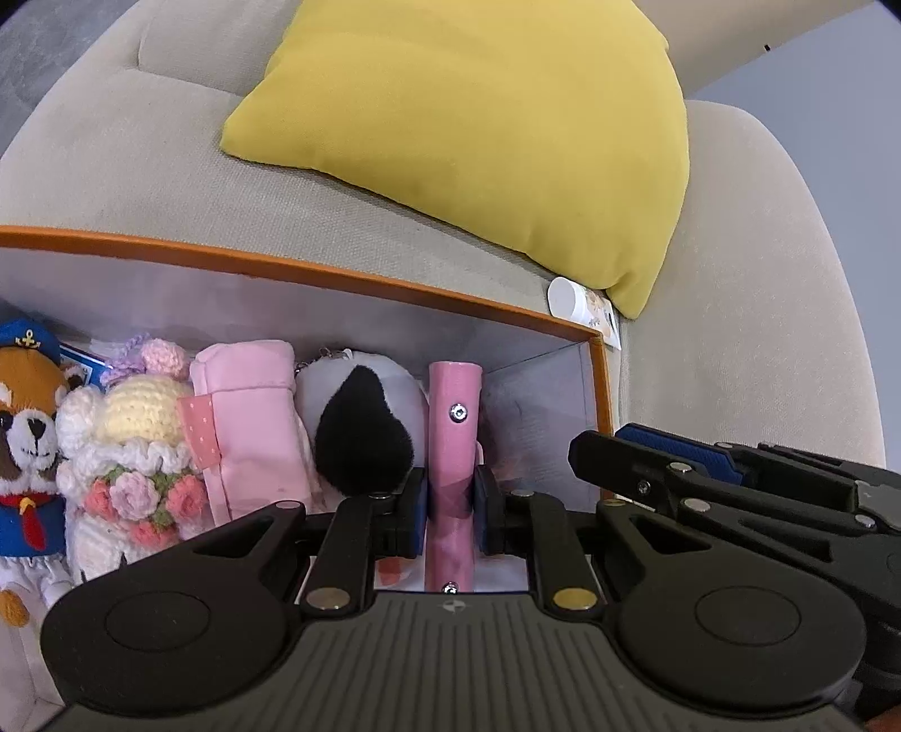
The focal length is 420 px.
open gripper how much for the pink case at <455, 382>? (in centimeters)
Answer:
1.4
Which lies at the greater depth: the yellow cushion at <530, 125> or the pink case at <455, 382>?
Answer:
yellow cushion
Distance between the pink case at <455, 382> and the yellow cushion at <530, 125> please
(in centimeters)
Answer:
22.3
